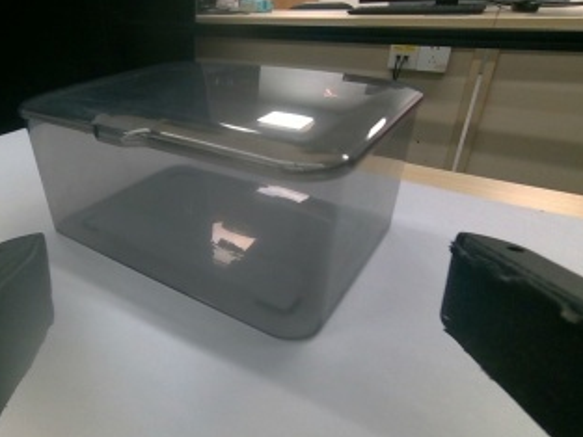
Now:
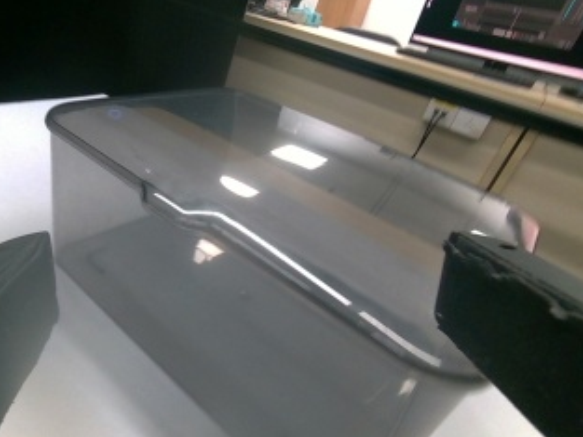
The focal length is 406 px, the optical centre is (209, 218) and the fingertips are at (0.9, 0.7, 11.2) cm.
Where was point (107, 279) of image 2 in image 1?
[100, 233]
